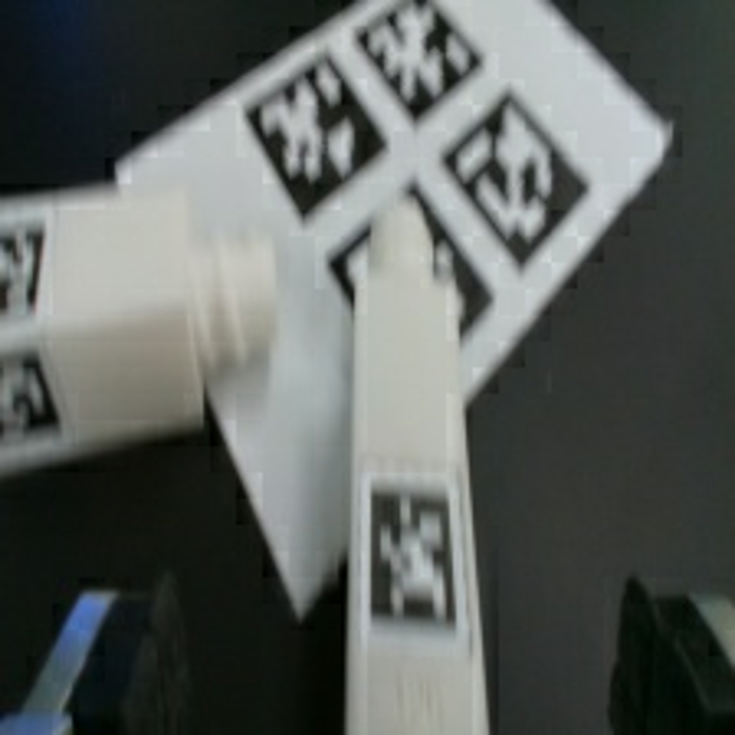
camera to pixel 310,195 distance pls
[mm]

211 millimetres

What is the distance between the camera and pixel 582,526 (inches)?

6.5 inches

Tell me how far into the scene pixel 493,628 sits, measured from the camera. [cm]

15.1 centimetres

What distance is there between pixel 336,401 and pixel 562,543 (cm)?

7.7 centimetres

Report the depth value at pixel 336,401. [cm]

17.5 centimetres

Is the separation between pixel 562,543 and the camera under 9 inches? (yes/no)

yes

